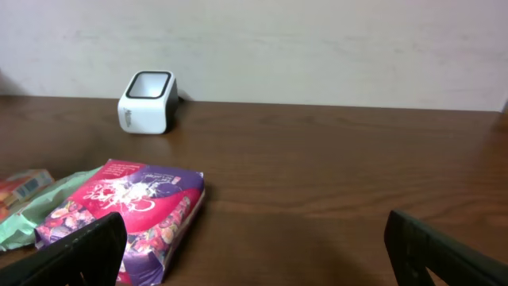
[request] The white barcode scanner: left or right of the hand? Tell me briefly.
[reply] left
[request] how far is the white barcode scanner in front of gripper along the direction its pointing
Tell me briefly.
[reply] 37cm ahead.
